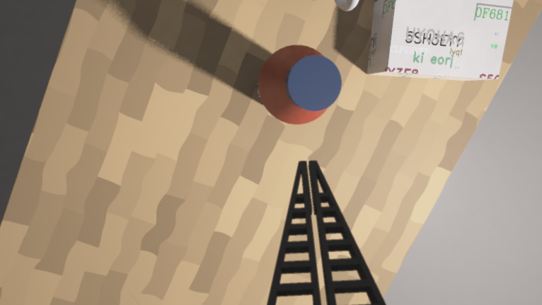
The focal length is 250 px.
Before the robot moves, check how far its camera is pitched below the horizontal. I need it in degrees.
roughly 75°
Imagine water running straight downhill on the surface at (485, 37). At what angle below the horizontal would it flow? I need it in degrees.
roughly 0°
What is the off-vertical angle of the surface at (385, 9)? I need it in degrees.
roughly 0°
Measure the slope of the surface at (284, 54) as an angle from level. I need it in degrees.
roughly 65°
